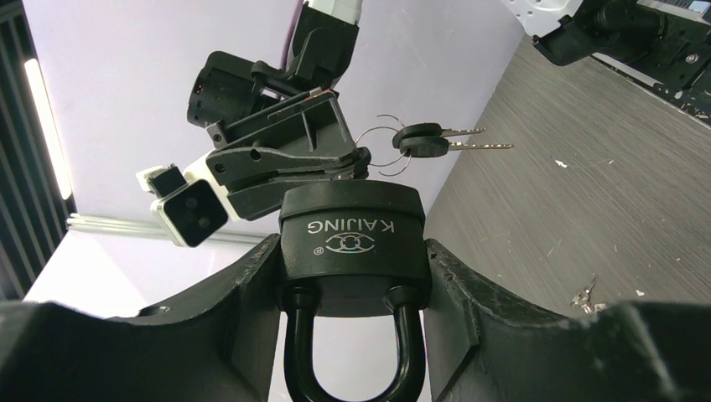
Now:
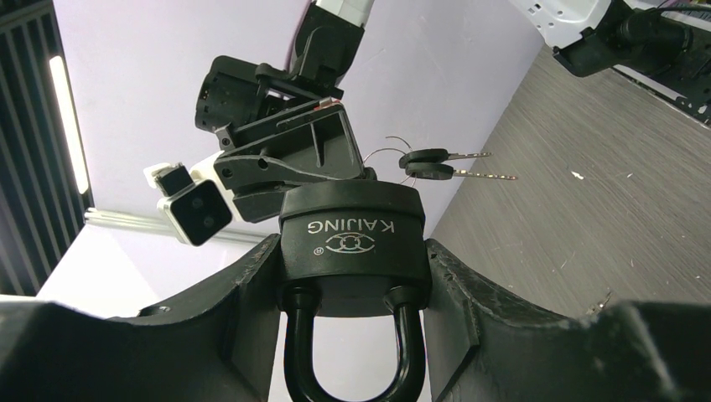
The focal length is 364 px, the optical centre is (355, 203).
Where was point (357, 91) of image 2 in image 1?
[341, 86]
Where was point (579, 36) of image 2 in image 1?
[558, 24]
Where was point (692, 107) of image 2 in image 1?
[668, 93]
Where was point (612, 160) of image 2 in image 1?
[594, 147]
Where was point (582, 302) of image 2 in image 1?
[568, 289]
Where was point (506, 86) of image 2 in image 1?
[489, 77]
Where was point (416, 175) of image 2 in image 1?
moved
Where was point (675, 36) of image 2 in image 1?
[651, 23]
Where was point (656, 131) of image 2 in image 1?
[635, 118]
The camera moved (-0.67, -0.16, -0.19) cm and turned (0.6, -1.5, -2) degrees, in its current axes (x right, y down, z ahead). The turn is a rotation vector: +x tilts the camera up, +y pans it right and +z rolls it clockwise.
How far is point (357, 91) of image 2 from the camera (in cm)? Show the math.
Same point in image 1: (341, 86)
Lens distortion: small
With the camera's turn undone = (341, 86) rotated by (-0.6, 1.5, 2) degrees = (355, 90)
Parallax in x = 355 - 357 = -2 px, too small to triangulate
Depth ≈ 80.4 cm
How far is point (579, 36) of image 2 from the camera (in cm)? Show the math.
Same point in image 1: (558, 24)
Lens distortion: small
With the camera's turn undone = (558, 24) rotated by (-0.6, 1.5, 2) degrees = (576, 33)
Parallax in x = 576 - 579 = -3 px, too small to triangulate
Depth ≈ 43.9 cm
